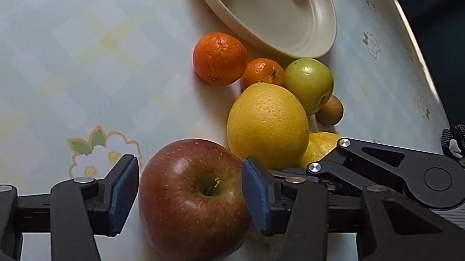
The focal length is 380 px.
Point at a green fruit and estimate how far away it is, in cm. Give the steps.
Position in the image: (310, 79)
Edge pixels: (293, 60), (326, 101)
Size in pixels = √((326 - 293)² + (101 - 60)²) = 53 px
True size ≈ 4.2 cm
Depth = focal length × true size / size in pixels = 380 × 4.2 / 53 = 30.1 cm
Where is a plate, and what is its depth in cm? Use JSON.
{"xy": [279, 18], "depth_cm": 35.9}
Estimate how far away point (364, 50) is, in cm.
44.9
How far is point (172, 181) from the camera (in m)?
0.164
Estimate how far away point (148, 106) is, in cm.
23.9
